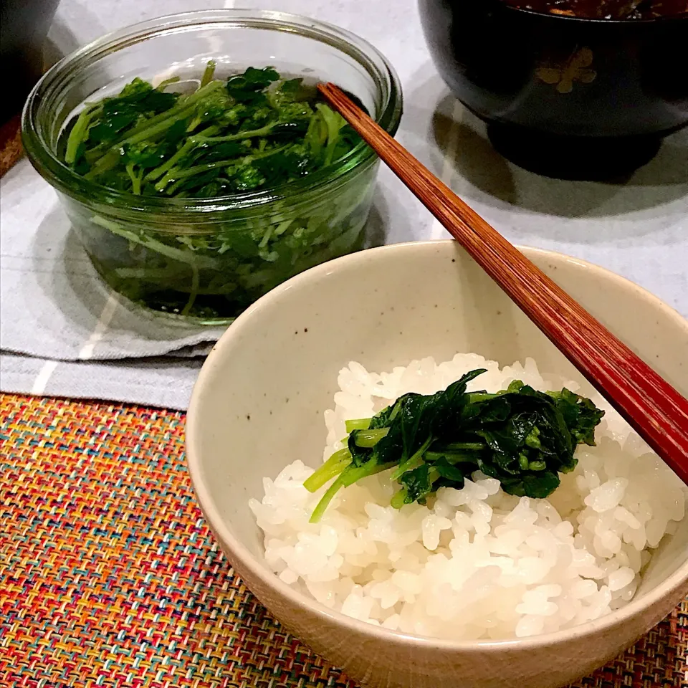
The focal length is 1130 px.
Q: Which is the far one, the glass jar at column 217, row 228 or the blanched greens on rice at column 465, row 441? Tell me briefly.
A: The glass jar lies farther out.
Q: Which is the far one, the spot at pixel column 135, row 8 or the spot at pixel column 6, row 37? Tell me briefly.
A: The spot at pixel column 135, row 8 lies farther out.
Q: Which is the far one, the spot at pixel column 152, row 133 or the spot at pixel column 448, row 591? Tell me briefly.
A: The spot at pixel column 152, row 133 lies farther out.
